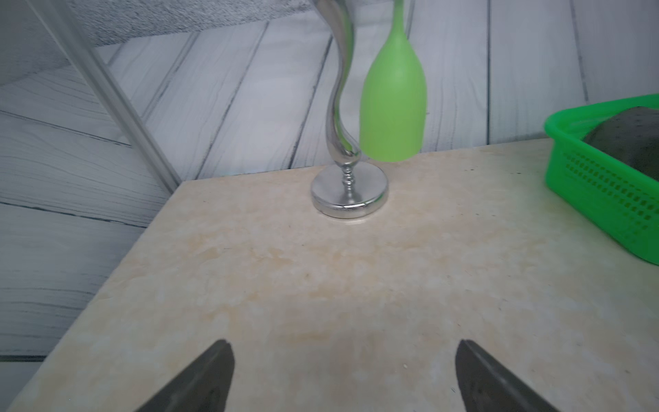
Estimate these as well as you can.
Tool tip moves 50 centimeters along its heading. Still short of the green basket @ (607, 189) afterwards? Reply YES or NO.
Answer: NO
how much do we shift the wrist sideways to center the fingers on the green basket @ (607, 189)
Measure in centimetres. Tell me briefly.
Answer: 34.7 centimeters to the right, more or less.
